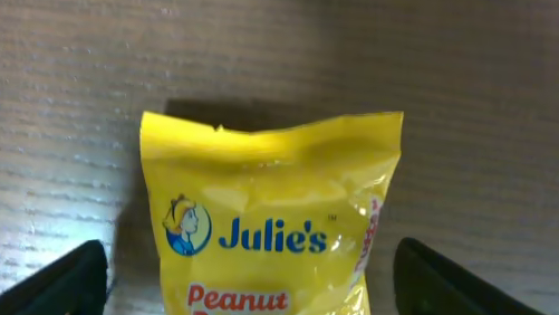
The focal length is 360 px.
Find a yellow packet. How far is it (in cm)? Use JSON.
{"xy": [267, 198], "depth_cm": 8.3}
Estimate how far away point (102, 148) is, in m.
0.106
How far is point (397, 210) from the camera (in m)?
0.110
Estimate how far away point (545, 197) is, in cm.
11.2
